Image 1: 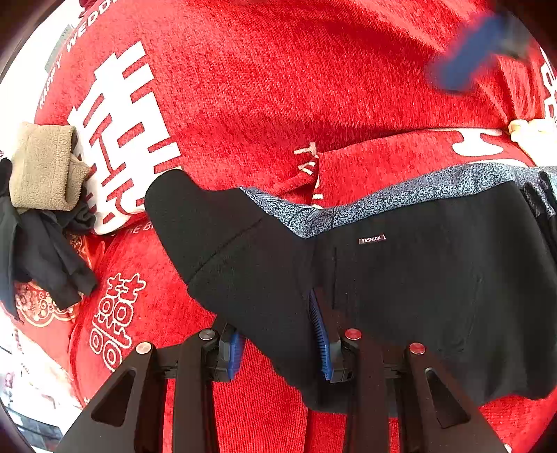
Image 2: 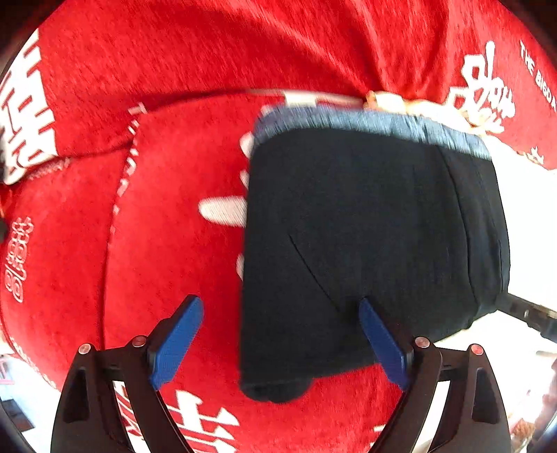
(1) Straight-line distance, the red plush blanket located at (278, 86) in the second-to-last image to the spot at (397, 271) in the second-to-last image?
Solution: They're about 265 millimeters apart.
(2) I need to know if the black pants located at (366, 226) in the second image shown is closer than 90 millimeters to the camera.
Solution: no
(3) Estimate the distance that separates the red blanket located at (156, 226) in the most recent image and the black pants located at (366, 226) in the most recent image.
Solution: That's roughly 191 millimeters.
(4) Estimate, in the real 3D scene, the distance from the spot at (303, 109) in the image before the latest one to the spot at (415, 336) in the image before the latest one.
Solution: Somewhere around 291 millimeters.
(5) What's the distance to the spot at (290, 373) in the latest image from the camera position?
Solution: The depth is 104 millimeters.
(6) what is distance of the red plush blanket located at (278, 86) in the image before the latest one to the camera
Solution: The depth is 240 millimeters.
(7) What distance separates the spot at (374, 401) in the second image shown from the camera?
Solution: I'd estimate 128 millimeters.
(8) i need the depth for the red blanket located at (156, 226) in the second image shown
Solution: About 194 millimeters from the camera.
